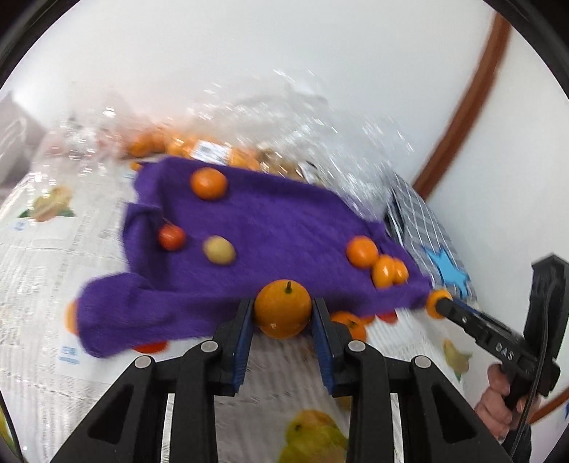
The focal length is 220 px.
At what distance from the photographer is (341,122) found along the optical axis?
36.1 cm

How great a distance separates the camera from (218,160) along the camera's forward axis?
336 mm

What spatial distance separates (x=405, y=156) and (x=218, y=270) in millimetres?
652

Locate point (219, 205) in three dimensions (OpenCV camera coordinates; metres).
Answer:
(-0.079, -0.033, 0.264)

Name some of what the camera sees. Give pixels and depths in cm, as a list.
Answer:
- stemmed orange [282,308]: 10.4 cm

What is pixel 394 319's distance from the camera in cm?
22.8

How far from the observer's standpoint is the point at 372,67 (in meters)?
0.385

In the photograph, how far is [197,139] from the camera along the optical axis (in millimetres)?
340

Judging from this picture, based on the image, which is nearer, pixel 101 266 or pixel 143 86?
pixel 101 266

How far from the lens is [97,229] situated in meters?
0.161

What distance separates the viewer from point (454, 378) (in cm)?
17.0

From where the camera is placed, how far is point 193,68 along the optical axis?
309 millimetres

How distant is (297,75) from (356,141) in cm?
18.4

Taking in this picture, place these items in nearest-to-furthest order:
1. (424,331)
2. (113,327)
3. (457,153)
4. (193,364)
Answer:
(193,364)
(113,327)
(424,331)
(457,153)

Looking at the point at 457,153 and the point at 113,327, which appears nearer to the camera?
the point at 113,327

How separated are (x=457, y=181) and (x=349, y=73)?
0.472m

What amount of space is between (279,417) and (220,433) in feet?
0.135

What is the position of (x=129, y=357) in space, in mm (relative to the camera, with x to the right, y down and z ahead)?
(-98, 77, 98)
